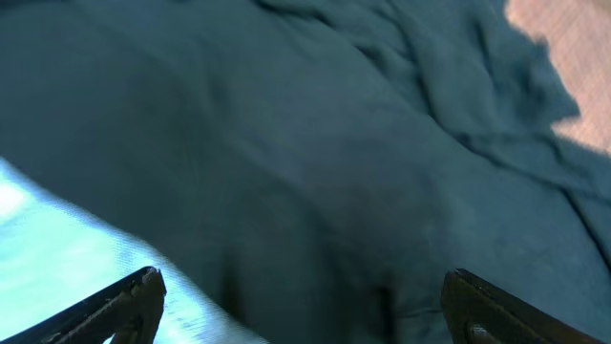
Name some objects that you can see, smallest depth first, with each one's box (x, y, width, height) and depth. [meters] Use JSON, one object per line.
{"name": "light blue cloth", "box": [0, 160, 264, 184], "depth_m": 0.163}
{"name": "dark green cloth", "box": [0, 0, 611, 344], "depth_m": 0.172}

